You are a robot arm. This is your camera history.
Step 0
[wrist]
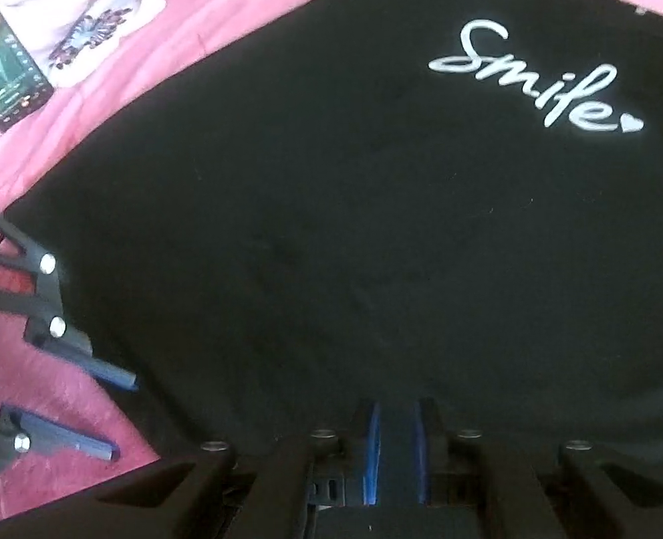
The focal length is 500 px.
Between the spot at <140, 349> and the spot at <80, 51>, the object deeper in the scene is the spot at <80, 51>.
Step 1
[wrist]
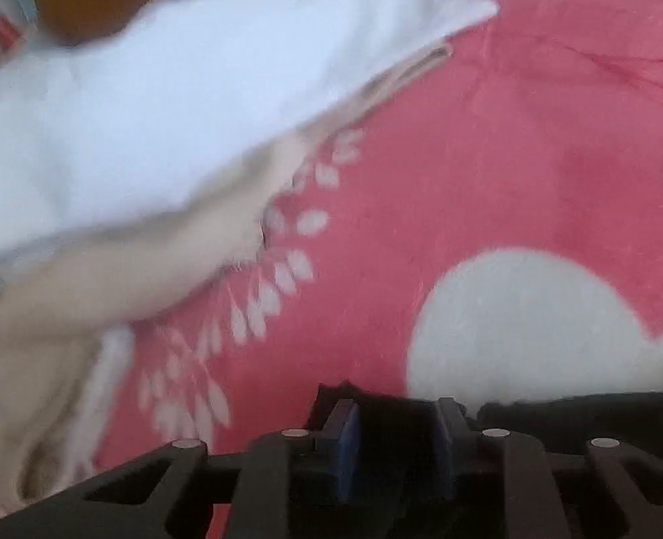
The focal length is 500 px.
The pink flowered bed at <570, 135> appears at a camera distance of 21cm.
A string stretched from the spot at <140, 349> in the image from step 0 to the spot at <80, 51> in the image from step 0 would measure 42cm.
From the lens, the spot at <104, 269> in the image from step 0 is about 27cm away.
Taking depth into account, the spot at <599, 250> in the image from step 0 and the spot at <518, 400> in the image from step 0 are 9cm apart.
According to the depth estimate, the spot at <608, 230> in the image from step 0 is 23cm from the camera.
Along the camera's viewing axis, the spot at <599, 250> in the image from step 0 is 22cm out.
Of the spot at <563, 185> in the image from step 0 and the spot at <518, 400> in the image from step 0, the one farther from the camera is the spot at <563, 185> in the image from step 0.
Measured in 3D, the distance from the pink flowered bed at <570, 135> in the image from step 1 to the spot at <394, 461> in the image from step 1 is 17cm.
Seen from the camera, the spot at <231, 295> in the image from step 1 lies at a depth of 27cm.
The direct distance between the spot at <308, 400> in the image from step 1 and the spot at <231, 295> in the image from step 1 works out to 9cm.
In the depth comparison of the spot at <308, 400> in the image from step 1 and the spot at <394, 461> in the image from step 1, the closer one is the spot at <394, 461> in the image from step 1.
